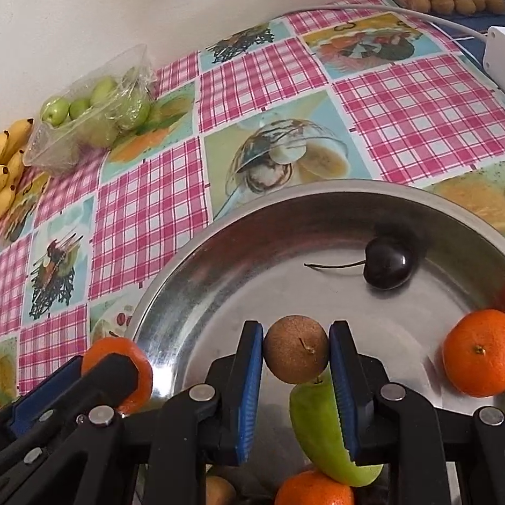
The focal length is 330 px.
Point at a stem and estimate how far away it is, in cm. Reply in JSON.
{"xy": [338, 266], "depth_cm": 18.6}
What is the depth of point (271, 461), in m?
0.149
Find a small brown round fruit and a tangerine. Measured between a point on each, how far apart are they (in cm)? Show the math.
Small brown round fruit: pixel (296, 349), depth: about 11.1 cm
Tangerine: pixel (484, 360), depth: about 11.3 cm
Offset across the image: about 7.9 cm
Depth offset = 11.3 - 11.1 = 0.2 cm
Straight-line distance = sqrt(offset across the image^2 + depth offset^2) = sqrt(7.9^2 + 0.2^2) = 7.9 cm
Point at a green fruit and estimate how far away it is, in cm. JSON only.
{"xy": [320, 430], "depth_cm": 12.3}
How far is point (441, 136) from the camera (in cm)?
20.9
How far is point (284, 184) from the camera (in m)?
0.228
